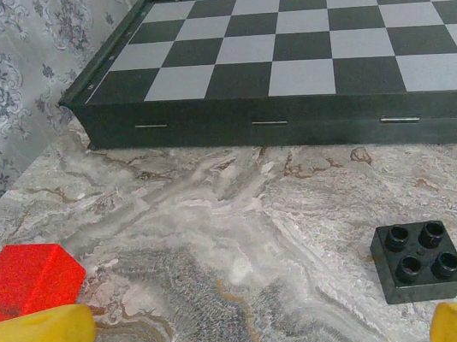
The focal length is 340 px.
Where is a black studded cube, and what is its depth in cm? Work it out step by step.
Pixel: (419, 266)
Edges: (415, 223), (424, 300)
Size in pixels = √((424 − 415)² + (300 − 223)²) = 78 px
Actual size ≈ 3.5 cm
Depth = focal length × actual size ÷ size in pixels = 340 × 3.5 ÷ 78 = 15.3 cm
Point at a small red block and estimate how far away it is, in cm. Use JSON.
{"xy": [32, 278], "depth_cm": 15.0}
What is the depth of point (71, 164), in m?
0.243
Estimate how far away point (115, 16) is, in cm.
40.1
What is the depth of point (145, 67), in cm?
24.0
